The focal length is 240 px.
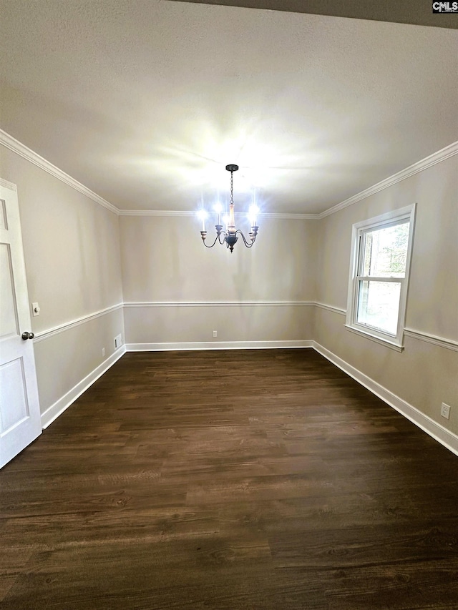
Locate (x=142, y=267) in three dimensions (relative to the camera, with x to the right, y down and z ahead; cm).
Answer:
(-156, -67, 425)

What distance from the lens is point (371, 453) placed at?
1952 millimetres

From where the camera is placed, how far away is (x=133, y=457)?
1898 millimetres

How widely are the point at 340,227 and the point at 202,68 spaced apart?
310cm

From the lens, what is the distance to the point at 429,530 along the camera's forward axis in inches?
53.9

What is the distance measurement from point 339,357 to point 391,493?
2238 mm

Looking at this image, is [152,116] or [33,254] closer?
[152,116]

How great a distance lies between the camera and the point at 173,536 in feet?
4.37

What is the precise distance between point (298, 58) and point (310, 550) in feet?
8.25

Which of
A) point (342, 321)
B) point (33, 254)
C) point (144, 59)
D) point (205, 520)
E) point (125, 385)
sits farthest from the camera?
point (342, 321)

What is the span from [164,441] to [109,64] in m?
2.56

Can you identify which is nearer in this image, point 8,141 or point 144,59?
point 144,59

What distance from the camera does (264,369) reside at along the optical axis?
3.58 metres

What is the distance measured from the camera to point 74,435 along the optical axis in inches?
84.8

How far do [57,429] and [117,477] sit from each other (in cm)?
97

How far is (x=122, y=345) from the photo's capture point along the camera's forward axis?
168 inches

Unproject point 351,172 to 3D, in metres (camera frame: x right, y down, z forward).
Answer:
(1.29, -1.39, 2.50)

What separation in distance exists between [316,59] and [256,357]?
361cm

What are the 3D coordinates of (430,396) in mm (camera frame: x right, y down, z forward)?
(1853, 843, 2184)

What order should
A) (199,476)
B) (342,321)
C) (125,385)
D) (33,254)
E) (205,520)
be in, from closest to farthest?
1. (205,520)
2. (199,476)
3. (33,254)
4. (125,385)
5. (342,321)

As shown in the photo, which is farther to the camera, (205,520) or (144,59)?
(205,520)

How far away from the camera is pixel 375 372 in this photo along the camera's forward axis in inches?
114

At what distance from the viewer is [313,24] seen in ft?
3.26
